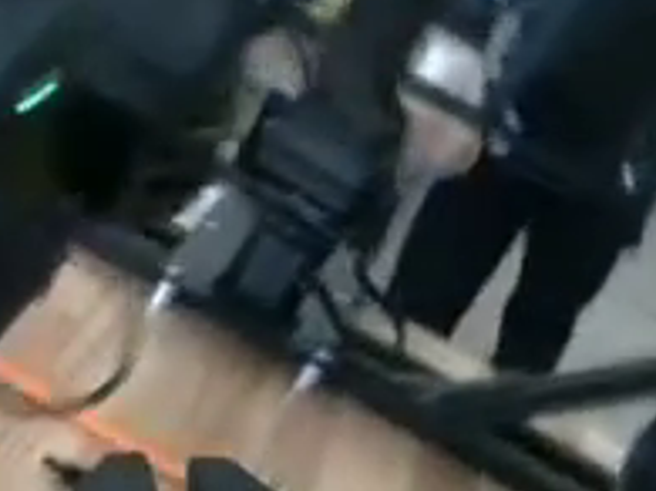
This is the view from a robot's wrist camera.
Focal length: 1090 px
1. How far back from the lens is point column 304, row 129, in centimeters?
67.0 centimeters.
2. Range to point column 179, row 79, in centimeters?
32.1 centimeters.
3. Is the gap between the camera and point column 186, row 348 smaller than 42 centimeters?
No.
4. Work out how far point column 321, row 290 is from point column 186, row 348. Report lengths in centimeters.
10.6 centimeters.
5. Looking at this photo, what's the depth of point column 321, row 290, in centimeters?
73.5 centimeters.
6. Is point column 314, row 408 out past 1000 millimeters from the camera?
No.
